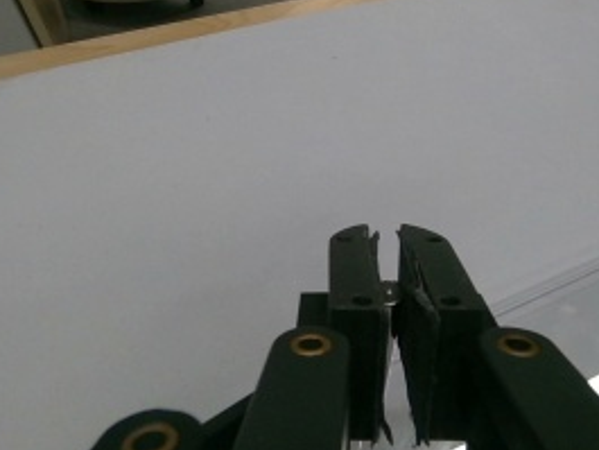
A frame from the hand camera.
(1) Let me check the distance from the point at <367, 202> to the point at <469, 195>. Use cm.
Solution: About 4.3 cm.
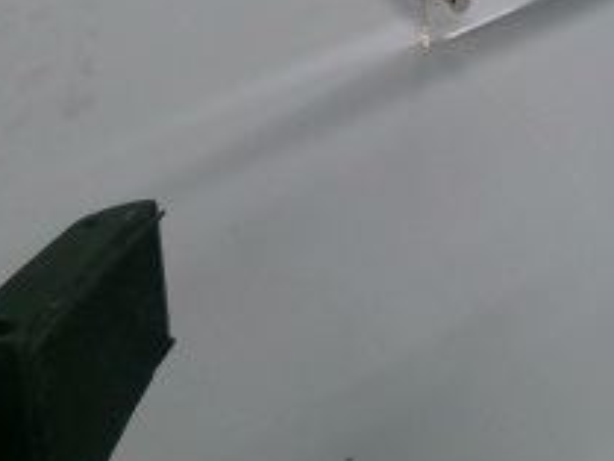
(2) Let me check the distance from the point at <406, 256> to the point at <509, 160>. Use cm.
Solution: About 4.8 cm.
